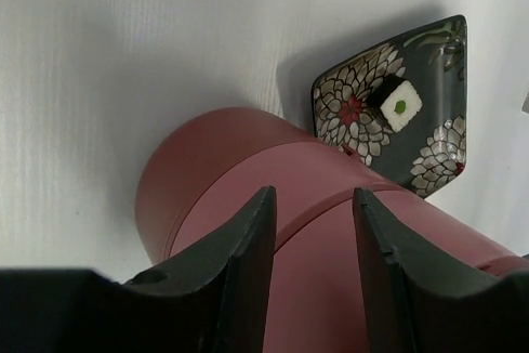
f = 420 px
lateral move to align with the black square flower-patterned plate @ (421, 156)	Right 11.0 centimetres.
forward gap from the fingertips along the approach axis to the black square flower-patterned plate	21.1 centimetres.
